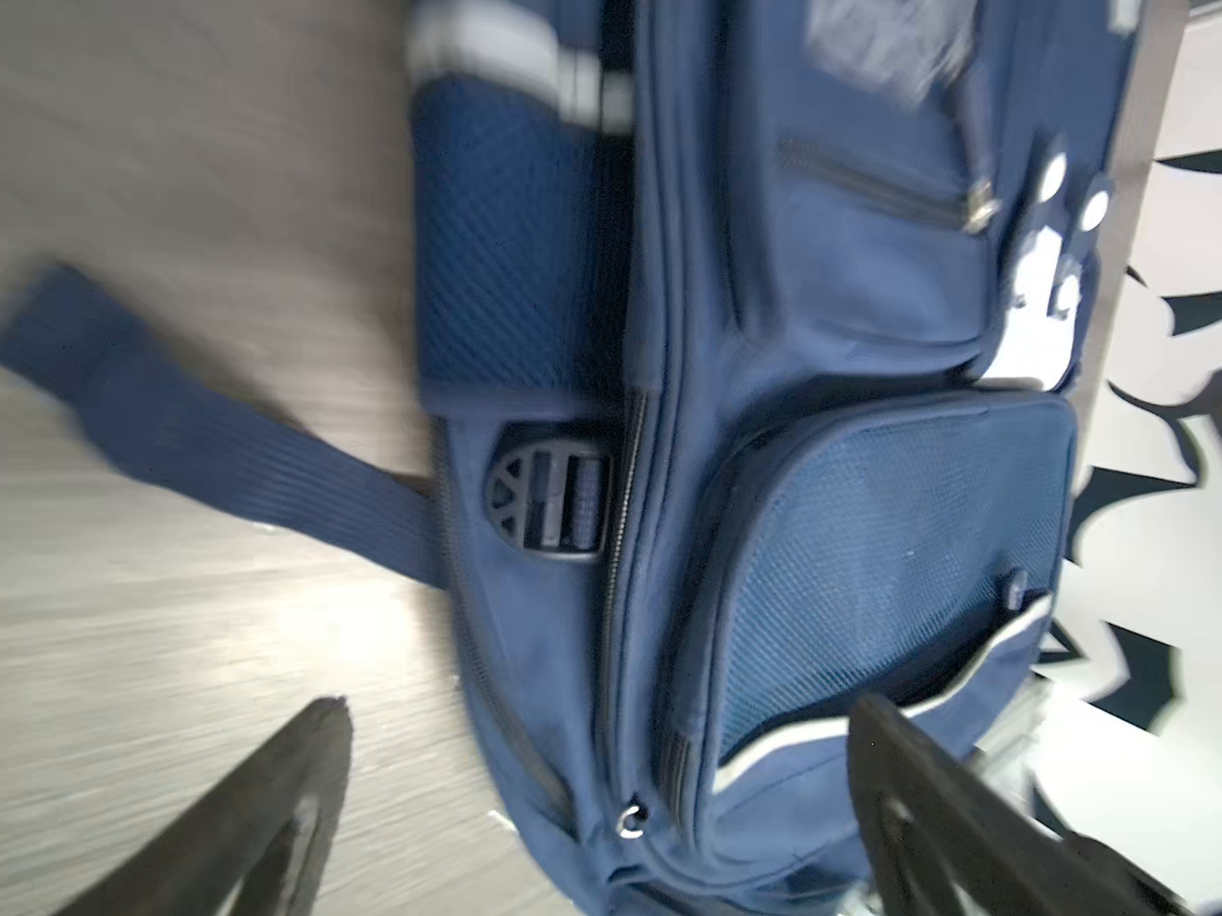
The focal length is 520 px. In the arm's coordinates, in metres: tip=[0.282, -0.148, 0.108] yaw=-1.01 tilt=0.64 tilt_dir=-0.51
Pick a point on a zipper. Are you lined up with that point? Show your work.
Zipper: pixel (463, 624)
Going straight down, the gripper lands at: (456, 595)
Offset right in the image ≈ 0.003 m
Offset up in the image ≈ -0.010 m
Image right, in the arm's axes = (cos(yaw), sin(yaw)) = (cos(-1.01), sin(-1.01)) = (0.532, -0.847)
Image up, in the arm's axes = (-sin(yaw), cos(yaw)) = (0.847, 0.532)
Move = offset right * image right + offset up * image up = 0.003 * (0.532, -0.847) + (-0.010) * (0.847, 0.532) = (-0.007, -0.008) m
Goal = tip + move = (0.282, -0.148) + (-0.007, -0.008) = (0.275, -0.156) m
Distance to move = sqrt((-0.007)^2 + (-0.008)^2) = 0.011 m
Lined up (within 0.02 m)? 0.011 < 0.02, so yes
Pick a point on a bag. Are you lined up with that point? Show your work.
Bag: pixel (739, 256)
Going straight down, the gripper lands at: (456, 595)
Offset right in the image ≈ 0.055 m
Offset up in the image ≈ 0.086 m
Image right, in the arm's axes = (cos(yaw), sin(yaw)) = (cos(-1.01), sin(-1.01)) = (0.532, -0.847)
Image up, in the arm's axes = (-sin(yaw), cos(yaw)) = (0.847, 0.532)
Move = offset right * image right + offset up * image up = 0.055 * (0.532, -0.847) + 0.086 * (0.847, 0.532) = (0.102, -0.001) m
Goal = tip + move = (0.282, -0.148) + (0.102, -0.001) = (0.384, -0.149) m
Distance to move = sqrt(0.102^2 + (-0.001)^2) = 0.102 m
Lined up (within 0.02 m)? 0.102 >= 0.02, so no
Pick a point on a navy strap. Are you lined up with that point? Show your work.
Navy strap: pixel (191, 442)
Going straight down, the gripper lands at: (456, 595)
Offset right in the image ≈ -0.058 m
Offset up in the image ≈ 0.043 m
Image right, in the arm's axes = (cos(yaw), sin(yaw)) = (cos(-1.01), sin(-1.01)) = (0.532, -0.847)
Image up, in the arm's axes = (-sin(yaw), cos(yaw)) = (0.847, 0.532)
Move = offset right * image right + offset up * image up = -0.058 * (0.532, -0.847) + 0.043 * (0.847, 0.532) = (0.006, 0.072) m
Goal = tip + move = (0.282, -0.148) + (0.006, 0.072) = (0.288, -0.076) m
Distance to move = sqrt(0.006^2 + 0.072^2) = 0.072 m
Lined up (within 0.02 m)? 0.072 >= 0.02, so no
